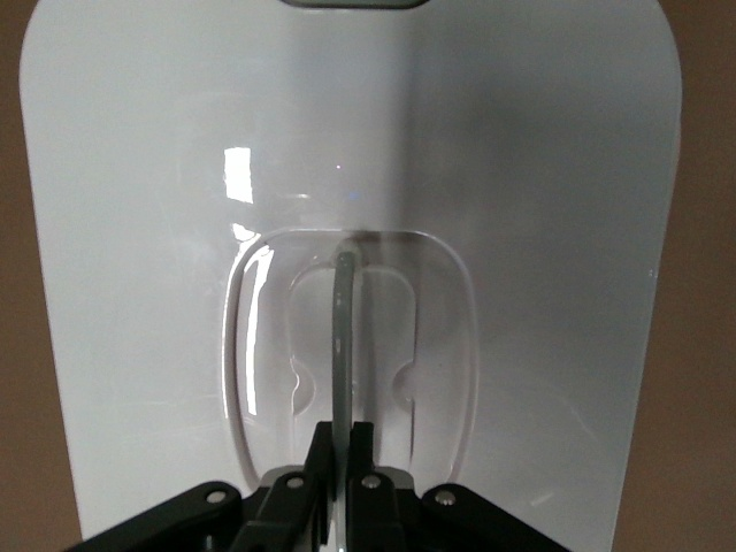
the spot at column 362, row 105 or the spot at column 518, row 466 nearer to camera
the spot at column 362, row 105
